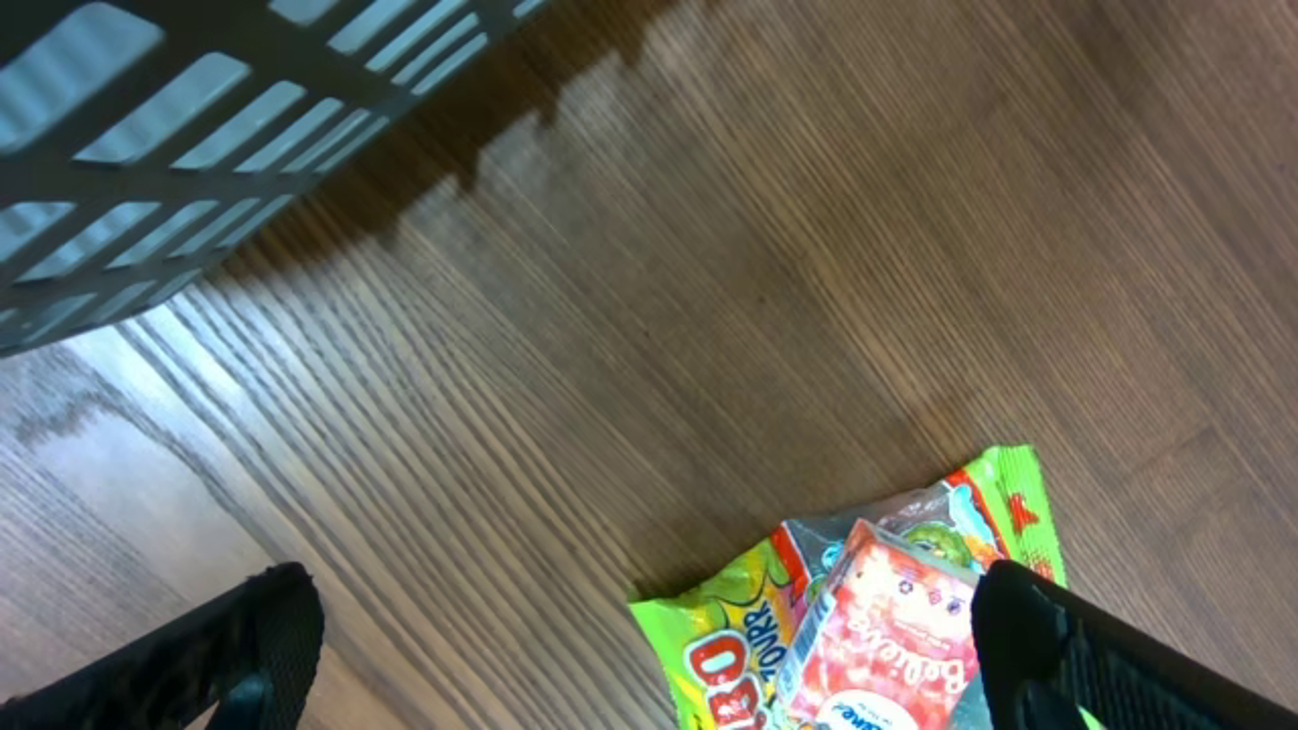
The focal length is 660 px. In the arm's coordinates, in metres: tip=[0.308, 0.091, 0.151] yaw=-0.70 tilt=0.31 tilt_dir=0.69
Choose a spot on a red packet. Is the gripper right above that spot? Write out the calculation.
Red packet: pixel (881, 666)
Spot straight below the gripper: (624, 389)
Error right in the picture: about 0.088 m
Error up in the picture: about -0.089 m
Picture right, in the arm's axes = (cos(yaw), sin(yaw)) = (cos(-0.70), sin(-0.70)) = (0.765, -0.644)
Picture up, in the arm's axes = (-sin(yaw), cos(yaw)) = (0.644, 0.765)
Move = error right * picture right + error up * picture up = 0.088 * (0.765, -0.644) + (-0.089) * (0.644, 0.765) = (0.010, -0.125) m
Target = tip + move = (0.308, 0.091) + (0.010, -0.125) = (0.318, -0.034) m
Distance to move = sqrt(0.010^2 + (-0.125)^2) = 0.125 m
Lined up (within 0.02 m)? 0.125 >= 0.02, so no
